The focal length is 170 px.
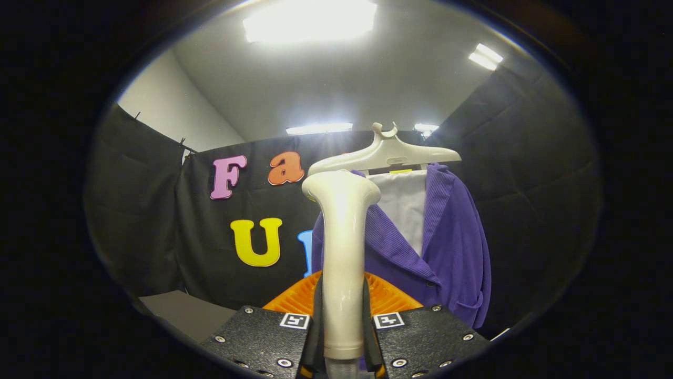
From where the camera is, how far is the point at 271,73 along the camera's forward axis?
1393mm

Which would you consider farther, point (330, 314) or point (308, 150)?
point (308, 150)

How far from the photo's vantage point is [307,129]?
107.54 inches

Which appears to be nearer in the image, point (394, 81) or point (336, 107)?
point (394, 81)

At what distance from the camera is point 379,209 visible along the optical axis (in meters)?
0.31

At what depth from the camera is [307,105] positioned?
7.106ft

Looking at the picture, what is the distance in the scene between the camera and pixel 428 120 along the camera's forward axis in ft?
8.84

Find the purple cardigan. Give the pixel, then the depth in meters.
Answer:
[452, 247], 0.264 meters

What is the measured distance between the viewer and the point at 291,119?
7.968 ft

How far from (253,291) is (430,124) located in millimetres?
3843

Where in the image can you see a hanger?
(386, 153)

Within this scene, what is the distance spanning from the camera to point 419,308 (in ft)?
0.20

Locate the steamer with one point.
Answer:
(343, 252)

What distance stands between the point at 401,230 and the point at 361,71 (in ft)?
7.32

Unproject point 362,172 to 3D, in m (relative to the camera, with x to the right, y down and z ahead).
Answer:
(0.043, -0.056, 0.354)

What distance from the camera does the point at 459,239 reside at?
0.27 meters

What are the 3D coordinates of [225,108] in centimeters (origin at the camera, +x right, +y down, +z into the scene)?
(-164.7, -144.3, 172.6)

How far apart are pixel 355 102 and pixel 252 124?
1.69 metres

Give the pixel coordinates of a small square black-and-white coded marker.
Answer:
[295,320]

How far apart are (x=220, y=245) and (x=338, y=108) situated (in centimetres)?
251.8

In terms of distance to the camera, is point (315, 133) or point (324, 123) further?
point (324, 123)
